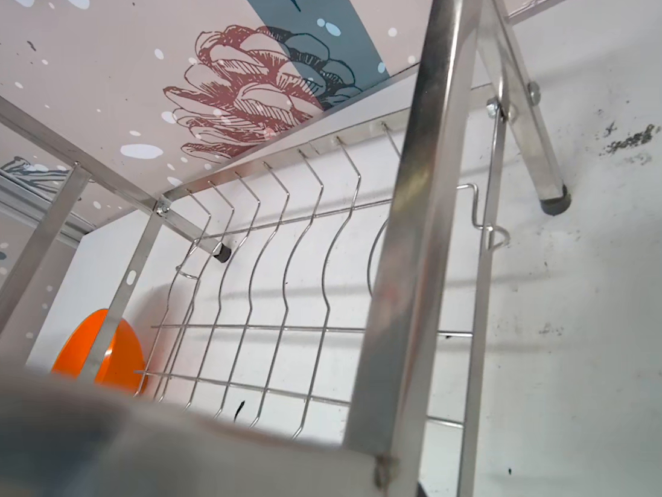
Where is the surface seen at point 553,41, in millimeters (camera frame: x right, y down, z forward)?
(163, -141, 297)

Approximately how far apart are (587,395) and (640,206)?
99mm

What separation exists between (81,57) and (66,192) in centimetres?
24.1

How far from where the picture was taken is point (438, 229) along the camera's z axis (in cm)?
9.4

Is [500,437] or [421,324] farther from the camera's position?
[500,437]

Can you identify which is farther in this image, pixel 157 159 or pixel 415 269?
pixel 157 159

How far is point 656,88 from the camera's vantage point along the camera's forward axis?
0.23 metres

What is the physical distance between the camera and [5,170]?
2.198 ft

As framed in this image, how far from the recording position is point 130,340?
0.38m

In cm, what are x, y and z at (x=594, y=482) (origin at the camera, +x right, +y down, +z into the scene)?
(11.6, 9.6, 16.9)

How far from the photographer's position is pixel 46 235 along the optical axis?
0.31 m

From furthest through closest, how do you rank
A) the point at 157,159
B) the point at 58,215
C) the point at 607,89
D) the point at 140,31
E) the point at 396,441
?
1. the point at 157,159
2. the point at 140,31
3. the point at 58,215
4. the point at 607,89
5. the point at 396,441

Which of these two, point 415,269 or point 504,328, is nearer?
point 415,269

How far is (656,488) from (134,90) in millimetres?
579

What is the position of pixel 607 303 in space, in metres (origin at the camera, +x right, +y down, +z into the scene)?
(0.140, 0.026, 0.197)

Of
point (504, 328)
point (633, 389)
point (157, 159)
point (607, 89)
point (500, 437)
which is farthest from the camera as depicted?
point (157, 159)

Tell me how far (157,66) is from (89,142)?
197 mm

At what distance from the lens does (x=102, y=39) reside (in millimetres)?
465

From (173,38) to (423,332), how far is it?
46.7 centimetres

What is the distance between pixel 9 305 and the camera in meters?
0.29

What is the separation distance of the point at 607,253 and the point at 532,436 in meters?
0.10

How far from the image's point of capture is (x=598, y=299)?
20.0 cm

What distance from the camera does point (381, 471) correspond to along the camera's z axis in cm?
7.0
